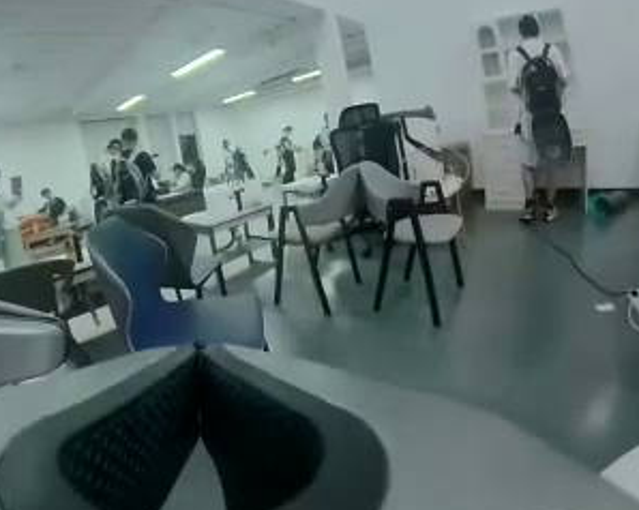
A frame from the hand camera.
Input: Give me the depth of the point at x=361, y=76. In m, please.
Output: Roughly 6.183 metres.
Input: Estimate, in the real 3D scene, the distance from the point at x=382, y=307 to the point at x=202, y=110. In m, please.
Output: Roughly 5.107 metres.
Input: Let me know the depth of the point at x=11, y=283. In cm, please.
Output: Roughly 93.1 centimetres.
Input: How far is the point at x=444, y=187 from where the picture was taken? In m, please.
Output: Roughly 2.745 metres.
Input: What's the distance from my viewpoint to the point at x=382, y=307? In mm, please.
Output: Roughly 2070 millimetres.
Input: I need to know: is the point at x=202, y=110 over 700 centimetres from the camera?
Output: Nope.
